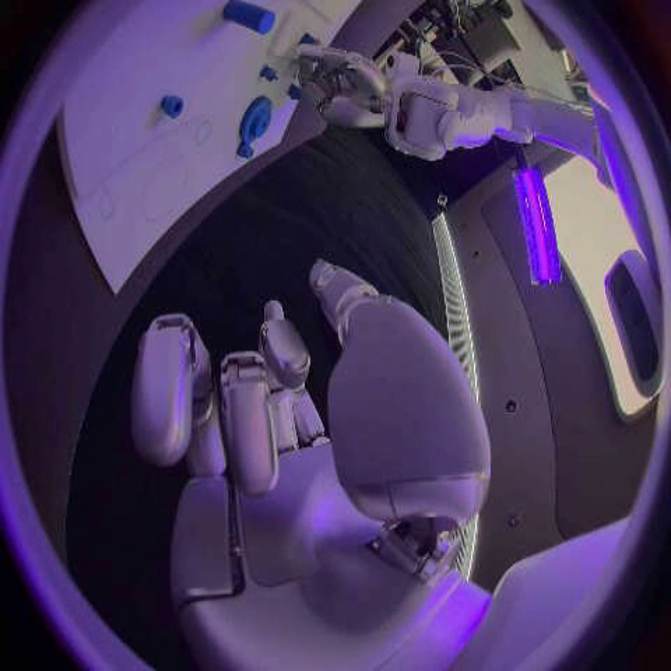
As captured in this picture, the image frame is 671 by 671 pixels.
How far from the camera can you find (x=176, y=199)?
0.158 meters

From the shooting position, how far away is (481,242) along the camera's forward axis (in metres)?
1.621

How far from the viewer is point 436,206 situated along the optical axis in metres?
2.507

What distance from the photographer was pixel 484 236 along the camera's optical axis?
5.234 ft

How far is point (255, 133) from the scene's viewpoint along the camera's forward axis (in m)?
0.199

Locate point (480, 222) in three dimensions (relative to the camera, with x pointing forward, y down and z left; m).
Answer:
(1.699, -1.088, -1.803)

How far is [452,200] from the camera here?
231.7 centimetres

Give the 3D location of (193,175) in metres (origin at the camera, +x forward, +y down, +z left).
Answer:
(0.161, -0.155, 0.166)

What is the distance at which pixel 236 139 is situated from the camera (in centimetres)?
19.4

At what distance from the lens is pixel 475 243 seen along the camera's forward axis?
5.565 ft

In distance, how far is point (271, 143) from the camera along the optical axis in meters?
0.299
